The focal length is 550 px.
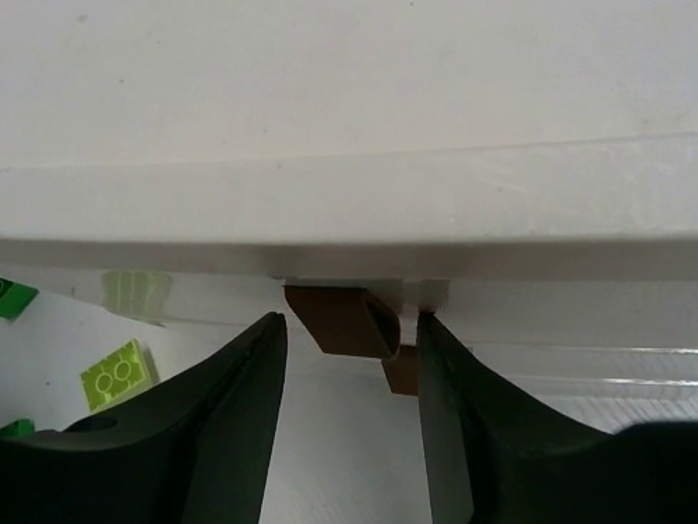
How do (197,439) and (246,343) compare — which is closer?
(197,439)

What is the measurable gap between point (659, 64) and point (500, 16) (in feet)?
0.10

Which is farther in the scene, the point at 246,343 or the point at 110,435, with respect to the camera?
the point at 246,343

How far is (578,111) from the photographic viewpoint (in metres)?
0.09

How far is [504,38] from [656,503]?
89mm

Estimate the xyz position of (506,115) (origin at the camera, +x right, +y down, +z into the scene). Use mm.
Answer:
(27, -25, 94)

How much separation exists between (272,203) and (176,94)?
0.04m

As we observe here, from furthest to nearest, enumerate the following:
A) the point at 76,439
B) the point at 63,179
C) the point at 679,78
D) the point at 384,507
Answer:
the point at 384,507 > the point at 63,179 > the point at 679,78 > the point at 76,439

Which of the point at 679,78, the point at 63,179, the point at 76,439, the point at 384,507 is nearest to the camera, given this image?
the point at 76,439

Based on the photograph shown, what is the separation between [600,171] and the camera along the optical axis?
79mm

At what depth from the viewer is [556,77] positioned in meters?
0.09

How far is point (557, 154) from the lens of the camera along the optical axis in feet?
0.27

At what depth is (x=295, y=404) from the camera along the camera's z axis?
347mm

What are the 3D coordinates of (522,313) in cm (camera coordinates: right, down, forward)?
(5.2, 1.6, 16.2)

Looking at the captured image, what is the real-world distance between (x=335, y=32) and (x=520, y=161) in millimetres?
51

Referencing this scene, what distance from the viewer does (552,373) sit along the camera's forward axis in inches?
10.97

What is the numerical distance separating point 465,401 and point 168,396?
48mm

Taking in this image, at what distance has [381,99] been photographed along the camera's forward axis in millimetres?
102

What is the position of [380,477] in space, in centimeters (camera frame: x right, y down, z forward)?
(1.8, 12.5, 31.6)

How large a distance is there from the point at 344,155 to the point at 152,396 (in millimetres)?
51

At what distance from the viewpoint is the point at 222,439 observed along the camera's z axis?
0.09 metres

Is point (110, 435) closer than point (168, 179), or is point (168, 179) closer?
point (110, 435)

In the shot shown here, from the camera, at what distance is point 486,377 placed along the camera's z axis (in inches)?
3.84
